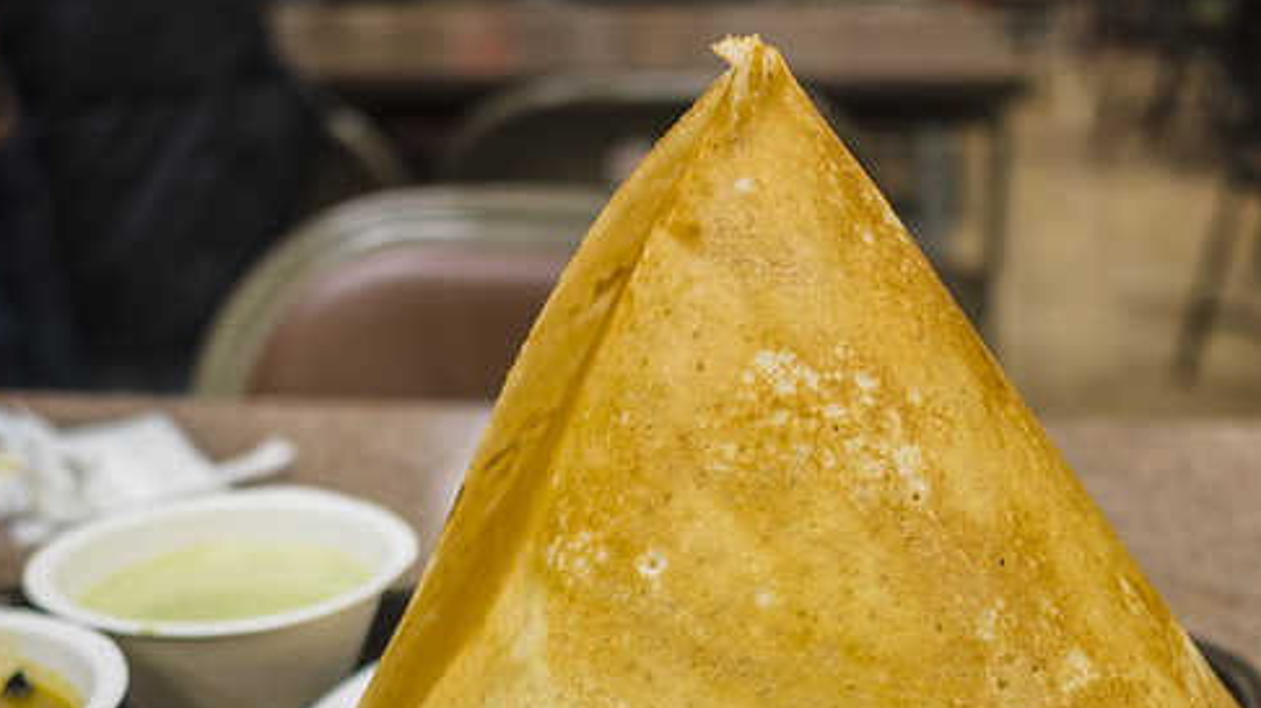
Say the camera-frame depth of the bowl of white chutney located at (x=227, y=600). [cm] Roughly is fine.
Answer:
60 cm
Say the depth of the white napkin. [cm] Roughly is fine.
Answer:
73 cm
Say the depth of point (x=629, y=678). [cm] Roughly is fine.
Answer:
42 cm
